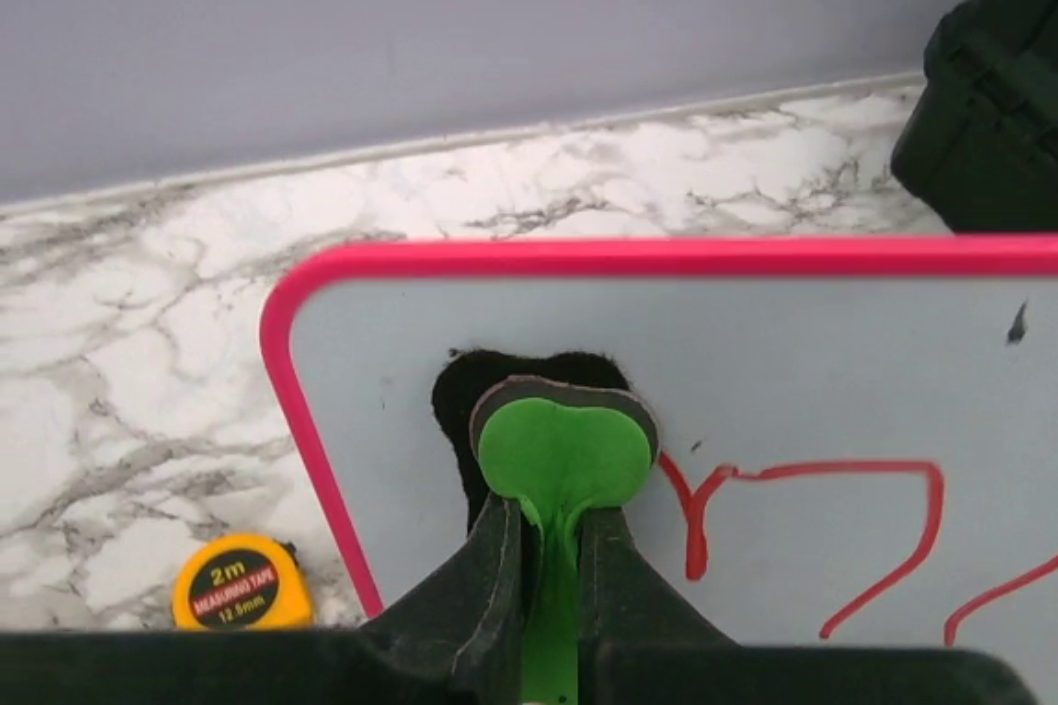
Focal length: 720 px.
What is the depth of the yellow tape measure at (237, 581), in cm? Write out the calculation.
Physical size ≈ 5.9 cm
Opposite edges: (173, 583), (303, 580)
Size in pixels = sqrt((303 - 173)^2 + (583 - 580)^2) = 130 px
Distance from the camera = focal length * physical size / size in pixels = 720 * 5.9 / 130 = 32.7 cm
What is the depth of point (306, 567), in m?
0.366
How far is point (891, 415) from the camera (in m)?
0.154
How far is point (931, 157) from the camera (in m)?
0.517
